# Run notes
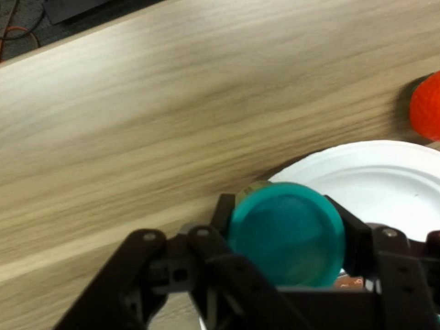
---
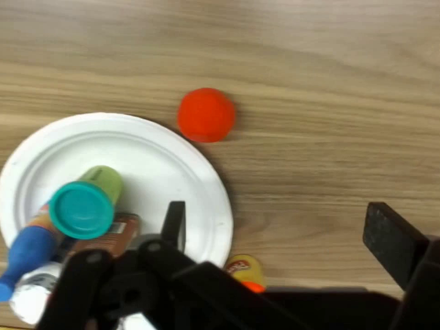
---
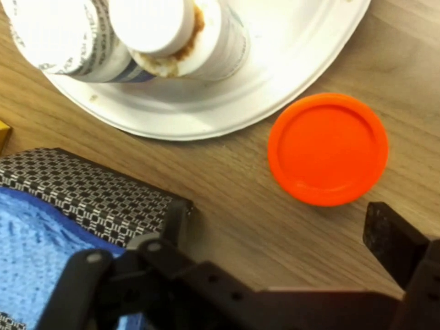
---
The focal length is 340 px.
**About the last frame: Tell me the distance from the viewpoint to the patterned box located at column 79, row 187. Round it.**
0.19 meters.

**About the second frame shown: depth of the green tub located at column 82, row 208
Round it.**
Depth: 0.27 meters.

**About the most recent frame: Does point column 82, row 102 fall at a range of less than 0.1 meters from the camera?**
No.

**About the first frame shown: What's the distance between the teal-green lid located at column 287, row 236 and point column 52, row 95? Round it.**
0.16 meters or so.

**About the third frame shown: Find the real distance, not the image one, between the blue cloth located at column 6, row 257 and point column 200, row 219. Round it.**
approx 0.12 meters

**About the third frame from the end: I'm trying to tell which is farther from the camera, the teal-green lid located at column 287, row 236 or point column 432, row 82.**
Point column 432, row 82 is the farther one.

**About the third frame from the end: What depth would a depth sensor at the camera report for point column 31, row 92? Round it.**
About 0.20 meters.

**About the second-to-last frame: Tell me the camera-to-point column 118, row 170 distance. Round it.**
It's 0.31 meters away.

